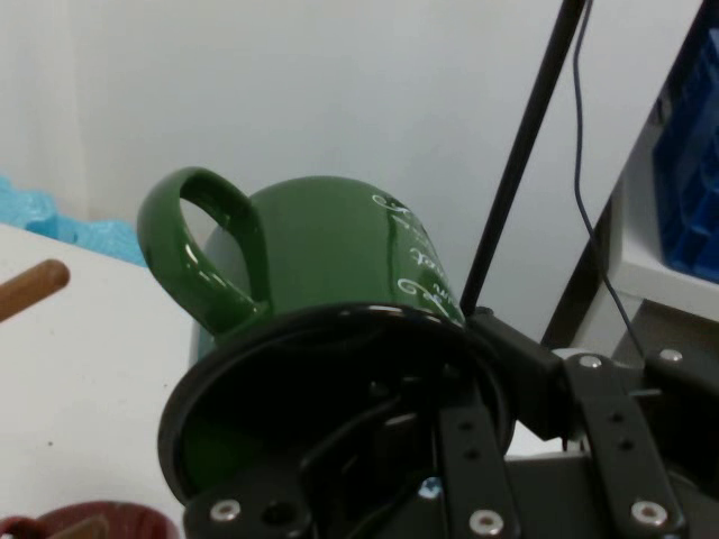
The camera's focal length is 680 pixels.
[request] In the actual world, the spot at x=106, y=219 is how far from the green mug at x=325, y=258? [cm] No need to be exact. Say it as you would aloud.
[reply] one hundred ten centimetres
[request] So how far away from us is the green mug at x=325, y=258 in this picture? [cm] No need to be exact. Say it as you would aloud.
[reply] sixteen centimetres
[request] I need to know: is the spot at x=106, y=219 over 50 centimetres from the camera?
[reply] yes
[request] Estimate the camera's range to the spot at x=480, y=19. [cm] No need to be exact. Say it as you would aloud.
[reply] eighty-five centimetres
[request] What's the depth of the spot at x=265, y=149 in this frame? [cm] No need to be exact. Say it as you would aloud.
[reply] one hundred two centimetres
[request] How much further from the lens than the spot at x=8, y=367 is the spot at x=316, y=111? [cm] No need to be exact. Say it as you would aloud.
[reply] forty-three centimetres
[request] Tell me the distance from the camera to the spot at x=555, y=309. [cm] No need to be exact. Say it as you would aloud.
[reply] one hundred eight centimetres
